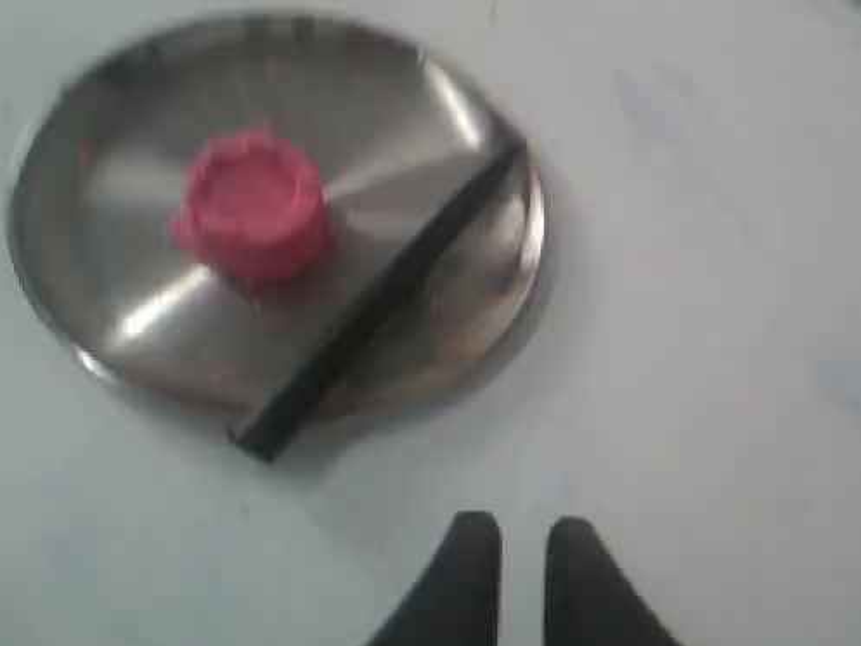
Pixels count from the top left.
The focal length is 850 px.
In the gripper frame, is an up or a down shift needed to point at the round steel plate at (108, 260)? Down.
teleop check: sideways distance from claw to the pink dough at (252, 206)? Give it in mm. 144 millimetres to the left.
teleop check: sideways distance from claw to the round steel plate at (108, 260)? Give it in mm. 228 millimetres to the left.
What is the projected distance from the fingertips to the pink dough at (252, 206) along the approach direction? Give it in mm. 349 millimetres.
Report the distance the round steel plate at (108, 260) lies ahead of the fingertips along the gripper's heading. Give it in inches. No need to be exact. 14 inches.
